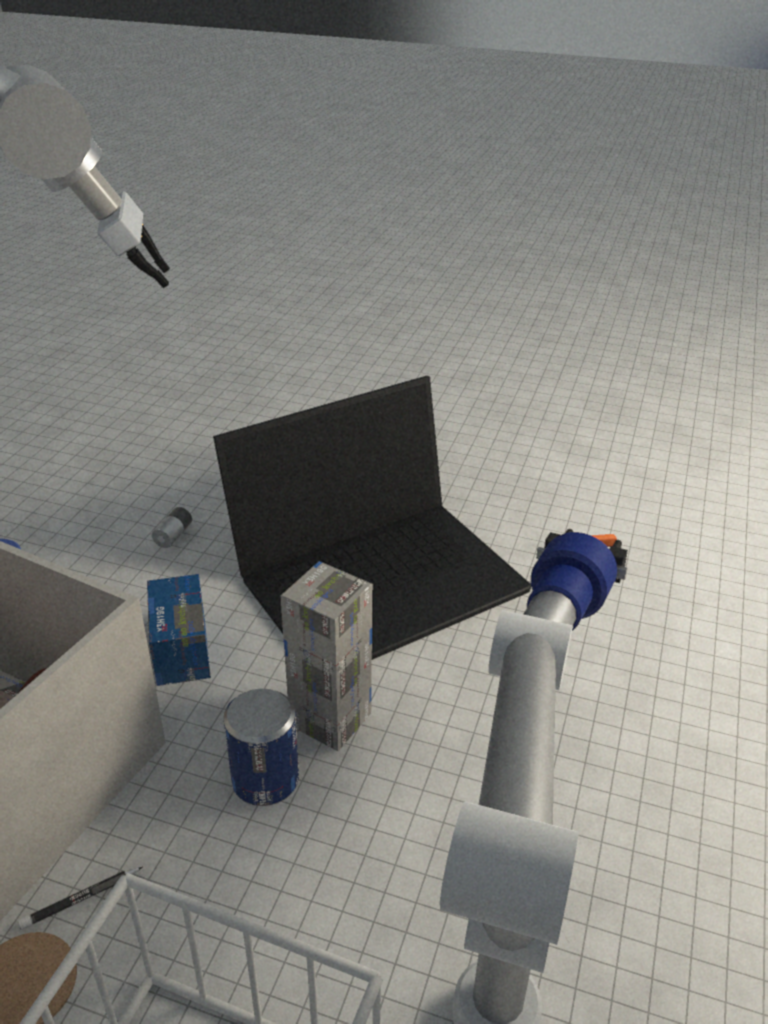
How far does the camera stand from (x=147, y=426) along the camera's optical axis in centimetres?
164.2

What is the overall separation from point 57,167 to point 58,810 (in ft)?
2.364

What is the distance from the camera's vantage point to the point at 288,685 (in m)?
1.052

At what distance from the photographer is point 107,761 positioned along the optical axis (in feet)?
3.207

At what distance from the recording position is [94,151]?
3.691ft

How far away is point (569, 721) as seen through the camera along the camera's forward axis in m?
1.106

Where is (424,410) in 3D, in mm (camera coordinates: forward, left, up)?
(1370, -59, 149)

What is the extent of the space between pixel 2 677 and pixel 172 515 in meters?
0.398

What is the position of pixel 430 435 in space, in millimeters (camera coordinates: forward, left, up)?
(1389, -69, 114)

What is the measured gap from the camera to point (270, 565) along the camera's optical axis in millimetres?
1313

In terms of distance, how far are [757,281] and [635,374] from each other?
2.058 feet

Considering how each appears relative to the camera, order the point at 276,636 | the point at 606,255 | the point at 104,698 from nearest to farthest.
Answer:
the point at 104,698 → the point at 276,636 → the point at 606,255

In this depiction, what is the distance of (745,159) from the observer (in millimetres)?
3078

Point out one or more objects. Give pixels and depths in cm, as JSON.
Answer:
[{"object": "battery", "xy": [172, 527], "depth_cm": 135.6}, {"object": "pen", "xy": [73, 899], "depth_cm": 90.3}]

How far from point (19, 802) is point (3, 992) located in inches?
6.43

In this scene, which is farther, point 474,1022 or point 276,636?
point 276,636

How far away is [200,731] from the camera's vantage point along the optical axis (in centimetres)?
108.6

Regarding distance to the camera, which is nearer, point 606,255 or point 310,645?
point 310,645
